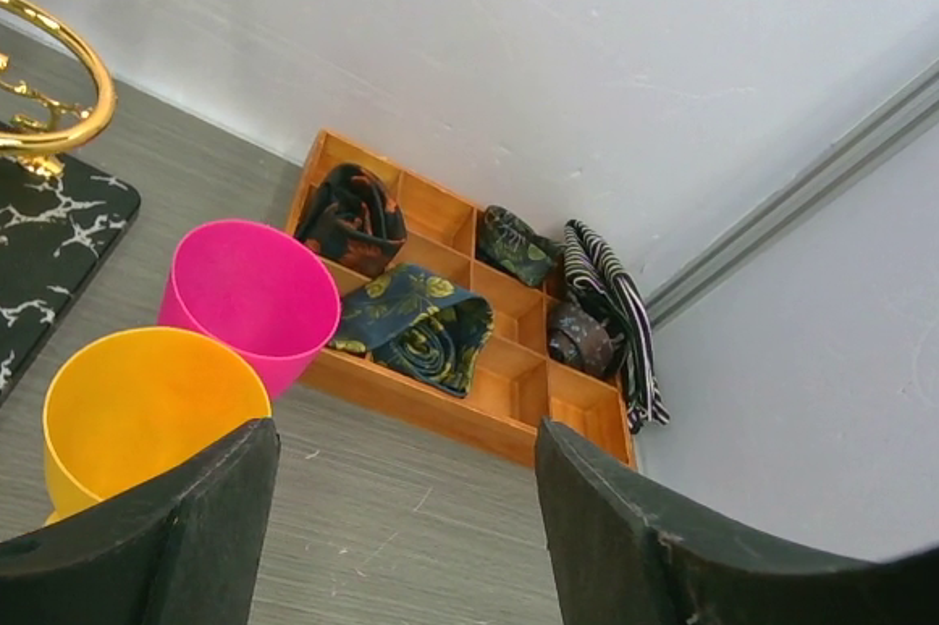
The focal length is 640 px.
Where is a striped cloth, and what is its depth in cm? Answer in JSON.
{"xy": [600, 281], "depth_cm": 60.3}
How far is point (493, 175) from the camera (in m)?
0.66
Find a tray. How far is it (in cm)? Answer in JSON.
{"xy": [521, 386], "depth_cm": 58.9}
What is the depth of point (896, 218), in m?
0.54
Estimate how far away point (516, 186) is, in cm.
66.7
